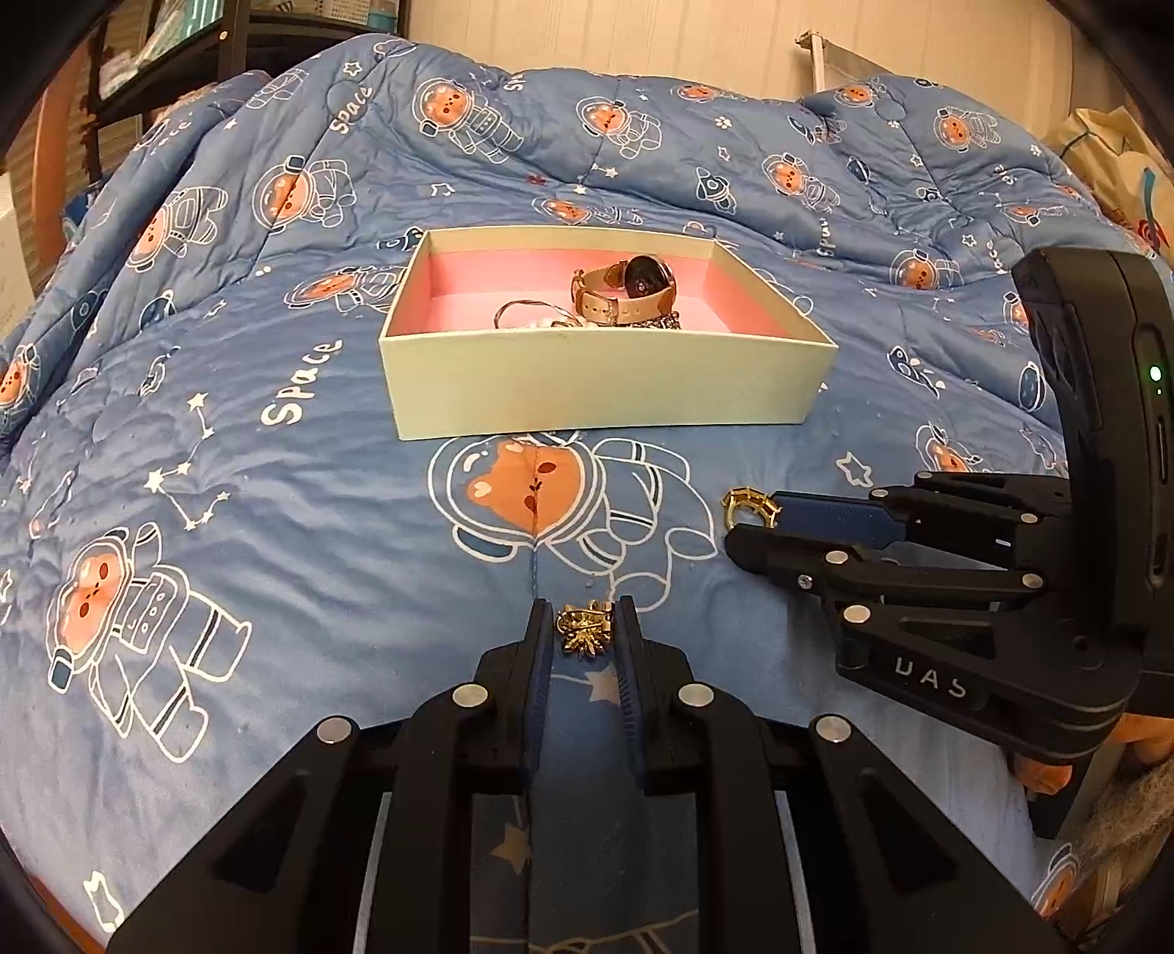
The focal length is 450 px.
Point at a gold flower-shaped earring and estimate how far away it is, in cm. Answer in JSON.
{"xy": [585, 627], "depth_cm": 12.7}
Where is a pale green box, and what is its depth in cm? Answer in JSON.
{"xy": [602, 386], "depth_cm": 17.7}
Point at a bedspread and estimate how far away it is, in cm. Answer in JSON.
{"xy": [293, 456], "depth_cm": 16.1}
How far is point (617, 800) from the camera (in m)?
0.095
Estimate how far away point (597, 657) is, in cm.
12.5
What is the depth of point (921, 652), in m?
0.072
